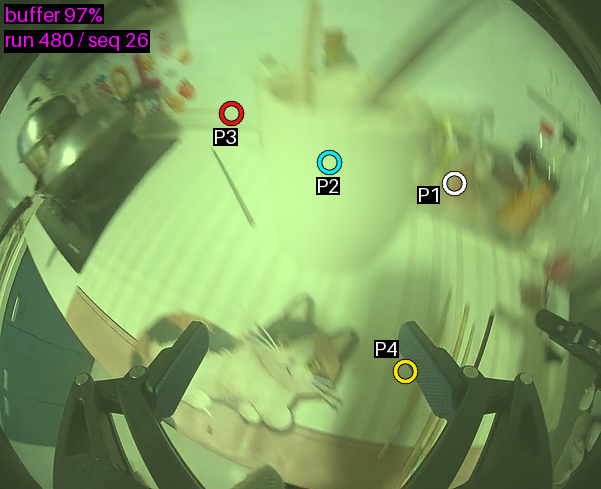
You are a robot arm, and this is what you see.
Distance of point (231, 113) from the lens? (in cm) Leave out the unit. 43.5
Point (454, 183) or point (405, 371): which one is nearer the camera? point (405, 371)
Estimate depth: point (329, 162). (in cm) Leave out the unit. 13.7
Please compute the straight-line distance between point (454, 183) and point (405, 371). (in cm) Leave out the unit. 26.7
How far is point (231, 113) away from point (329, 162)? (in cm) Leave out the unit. 43.5
